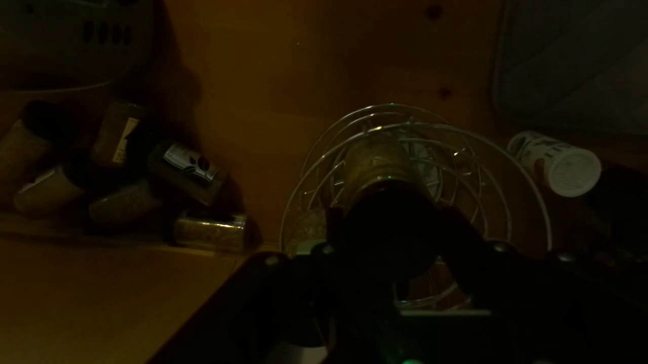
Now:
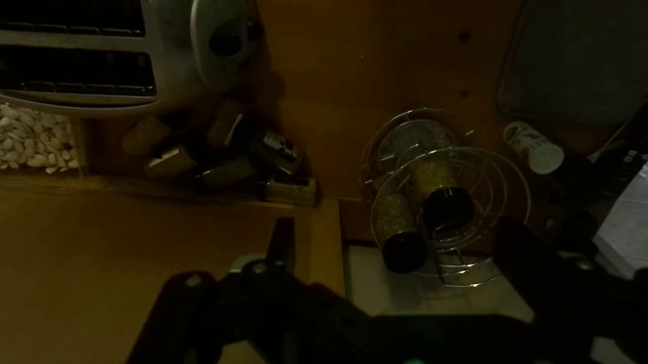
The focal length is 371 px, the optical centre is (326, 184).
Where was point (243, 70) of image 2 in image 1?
[108, 41]
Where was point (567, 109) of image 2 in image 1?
[597, 112]
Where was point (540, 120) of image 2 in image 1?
[559, 130]
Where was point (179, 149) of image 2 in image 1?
[56, 170]
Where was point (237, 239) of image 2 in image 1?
[108, 296]
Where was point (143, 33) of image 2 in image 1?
out of view
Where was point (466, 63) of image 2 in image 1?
[442, 50]
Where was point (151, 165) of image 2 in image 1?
[20, 192]
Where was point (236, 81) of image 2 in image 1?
[94, 53]
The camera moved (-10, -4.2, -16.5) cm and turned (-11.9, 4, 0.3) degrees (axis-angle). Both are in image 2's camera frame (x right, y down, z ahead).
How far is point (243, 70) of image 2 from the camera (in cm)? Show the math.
Match in image 1: (108, 41)
Lens distortion: small
With the camera's turn undone = (108, 41) rotated by (11.9, -4, -0.3) degrees = (42, -65)
Parallax in x = 42 - 243 = -201 px
Pixels from centre = 42 - 326 = -284 px
Depth = (focal length * move right - pixels from centre * move ahead) / parallax = (371 * (-10) - (-284) * (-16.5)) / (-201) = (-3710 - 4686) / (-201) = -8396 / (-201) = 41.8 cm
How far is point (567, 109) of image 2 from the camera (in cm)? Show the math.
Match in image 1: (597, 112)
Lens distortion: small
With the camera's turn undone = (597, 112) rotated by (11.9, -4, -0.3) degrees = (574, 32)
Parallax in y = 32 - 109 = -77 px
Pixels from centre = 32 - 184 = -152 px
Depth = (focal length * move down - pixels from centre * move ahead) / parallax = (371 * (-4.2) - (-152) * (-16.5)) / (-77) = (-1558.2 - 2508) / (-77) = -4066.2 / (-77) = 52.8 cm
